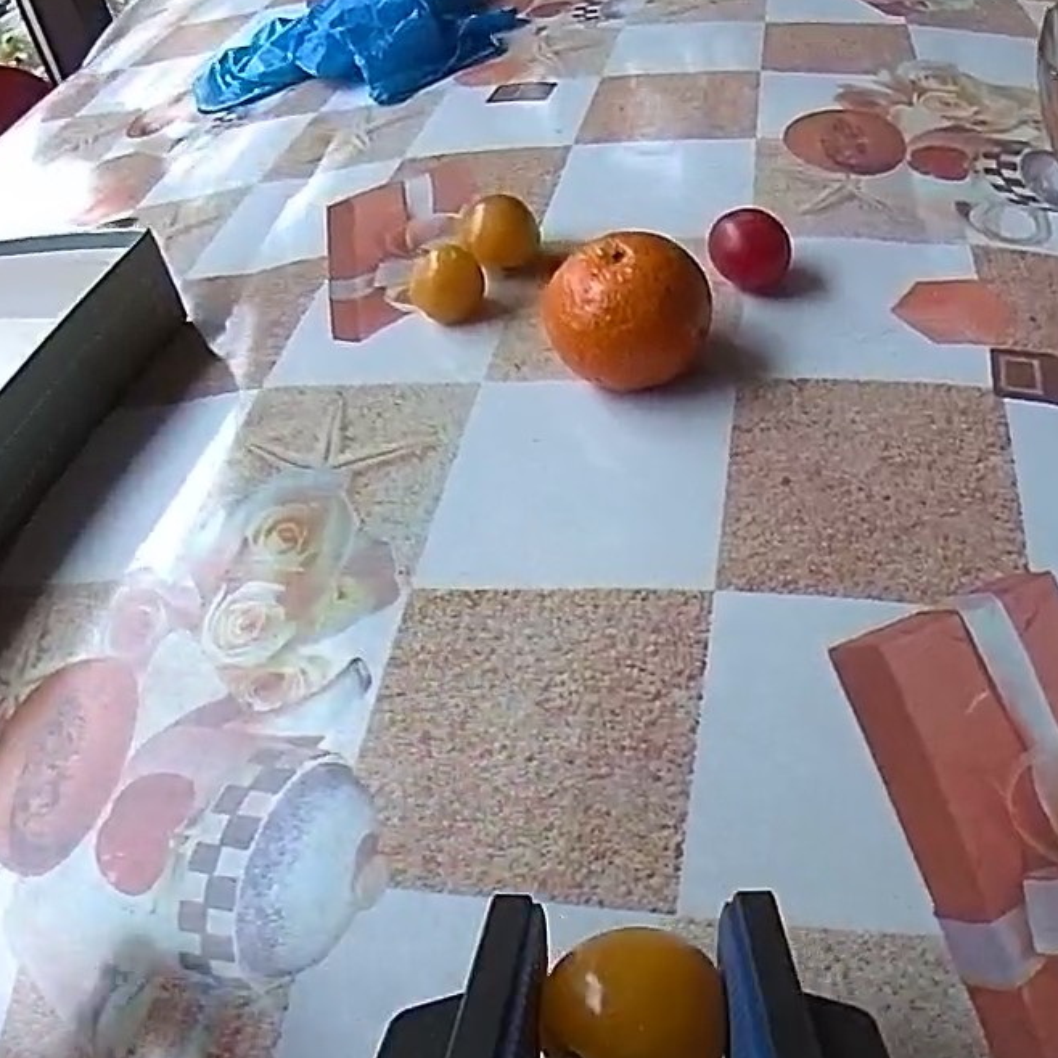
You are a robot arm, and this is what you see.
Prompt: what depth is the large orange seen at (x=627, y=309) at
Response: Approximately 209 mm.

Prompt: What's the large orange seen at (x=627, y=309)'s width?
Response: Approximately 38 mm.

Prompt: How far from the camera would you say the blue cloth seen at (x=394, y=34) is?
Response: Approximately 352 mm.

